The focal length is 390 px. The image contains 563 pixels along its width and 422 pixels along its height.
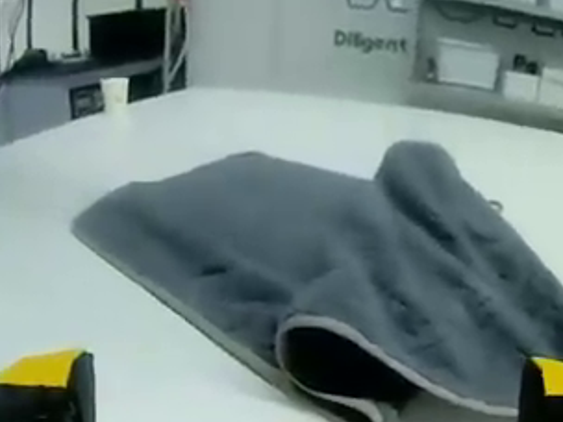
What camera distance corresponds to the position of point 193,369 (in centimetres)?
22.9

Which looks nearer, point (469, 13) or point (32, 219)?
point (32, 219)

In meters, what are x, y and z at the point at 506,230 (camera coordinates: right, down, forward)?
(0.215, 0.022, 0.332)

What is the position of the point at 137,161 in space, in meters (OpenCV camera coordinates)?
(-0.219, -0.072, 0.568)

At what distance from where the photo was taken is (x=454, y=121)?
0.963 metres

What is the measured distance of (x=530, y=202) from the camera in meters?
0.477

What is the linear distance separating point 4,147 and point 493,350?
2.742 feet

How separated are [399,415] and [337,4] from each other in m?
2.769

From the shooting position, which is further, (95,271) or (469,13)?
(469,13)

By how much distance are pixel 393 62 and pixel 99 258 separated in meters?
2.595

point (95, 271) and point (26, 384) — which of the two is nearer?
point (26, 384)

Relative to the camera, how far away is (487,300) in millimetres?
257

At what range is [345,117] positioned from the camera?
2.955 ft

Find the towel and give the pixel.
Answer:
(330, 260)

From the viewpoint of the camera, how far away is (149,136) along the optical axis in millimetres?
708

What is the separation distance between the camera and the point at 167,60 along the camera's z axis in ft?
8.758

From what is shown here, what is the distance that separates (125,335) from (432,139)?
0.696 m

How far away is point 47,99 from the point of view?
195.9 cm
